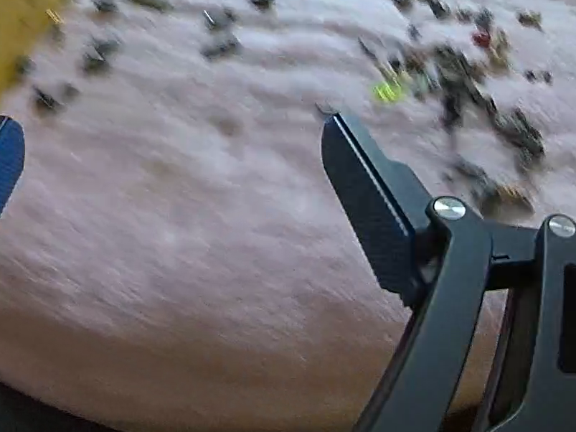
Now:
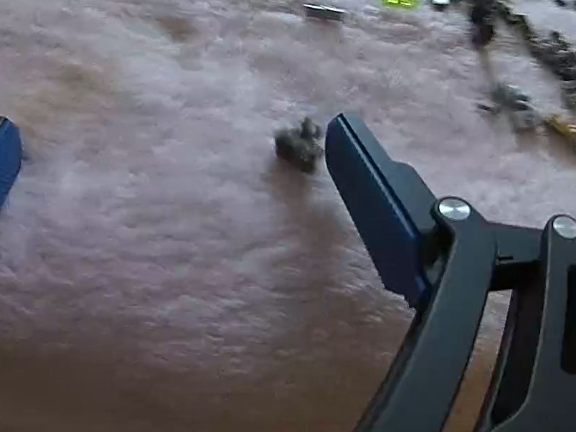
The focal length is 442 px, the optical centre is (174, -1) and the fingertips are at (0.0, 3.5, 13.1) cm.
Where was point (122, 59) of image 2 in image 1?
[193, 154]
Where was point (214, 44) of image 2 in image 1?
[252, 138]
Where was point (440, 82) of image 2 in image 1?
[414, 160]
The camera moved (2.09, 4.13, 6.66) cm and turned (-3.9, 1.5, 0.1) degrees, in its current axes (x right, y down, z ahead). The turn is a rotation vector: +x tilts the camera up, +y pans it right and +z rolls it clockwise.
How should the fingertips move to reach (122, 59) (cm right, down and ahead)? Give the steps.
Same point in image 1: (193, 154)
Lens distortion: too large to triangulate
Depth ≈ 14.7 cm
Right of the camera = (x − centre x) × depth ÷ focal length = (122 − 174) × 14.7 ÷ 442 = -1.7 cm
Down from the camera = (y − centre y) × depth ÷ focal length = (59 − (-1)) × 14.7 ÷ 442 = 2.0 cm
Offset = (right, down, depth) − fingertips = (-1.7, 2.0, 14.7) − (0.0, 3.5, 13.1) = (-1.7, -1.5, 1.6) cm
Between the fingers? no
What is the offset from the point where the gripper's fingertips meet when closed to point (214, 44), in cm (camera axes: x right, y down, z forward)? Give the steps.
Same point in image 1: (252, 138)
Lens distortion: too large to triangulate
Depth ≈ 15.8 cm
Right of the camera = (x − centre x) × depth ÷ focal length = (214 − 174) × 15.8 ÷ 442 = 1.4 cm
Down from the camera = (y − centre y) × depth ÷ focal length = (44 − (-1)) × 15.8 ÷ 442 = 1.6 cm
Offset = (right, down, depth) − fingertips = (1.4, 1.6, 15.8) − (0.0, 3.5, 13.1) = (1.4, -1.9, 2.7) cm
Between the fingers? no
